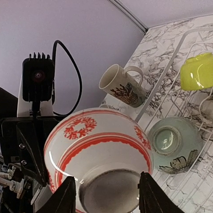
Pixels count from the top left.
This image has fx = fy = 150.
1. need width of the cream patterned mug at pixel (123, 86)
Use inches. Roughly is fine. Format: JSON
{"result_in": 6}
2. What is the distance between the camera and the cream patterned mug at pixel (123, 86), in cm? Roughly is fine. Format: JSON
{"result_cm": 44}
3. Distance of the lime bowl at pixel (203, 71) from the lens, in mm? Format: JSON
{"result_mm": 221}
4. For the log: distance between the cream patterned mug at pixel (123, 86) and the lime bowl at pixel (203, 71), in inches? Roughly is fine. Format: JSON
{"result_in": 10}
